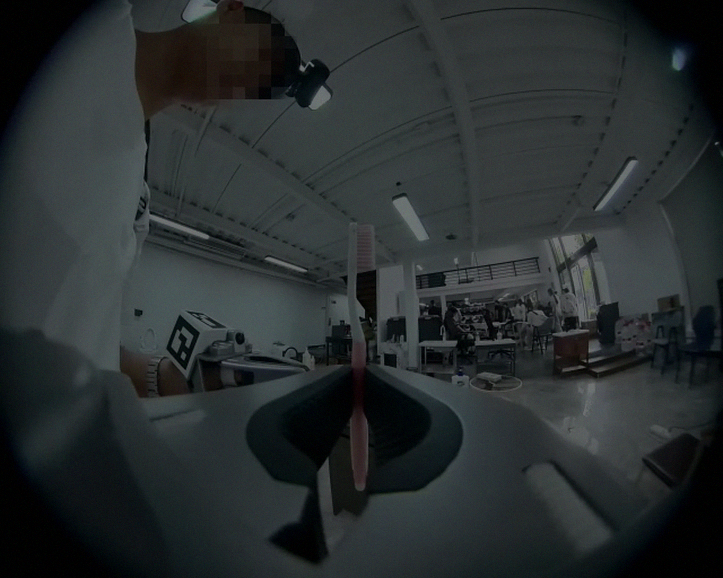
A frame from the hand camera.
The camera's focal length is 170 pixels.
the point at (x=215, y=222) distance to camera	2.38 m
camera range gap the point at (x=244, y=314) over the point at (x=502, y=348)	1.66 m
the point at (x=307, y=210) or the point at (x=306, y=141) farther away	the point at (x=307, y=210)
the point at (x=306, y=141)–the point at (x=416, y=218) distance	1.60 m
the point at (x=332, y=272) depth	5.07 m
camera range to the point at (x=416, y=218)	2.16 m
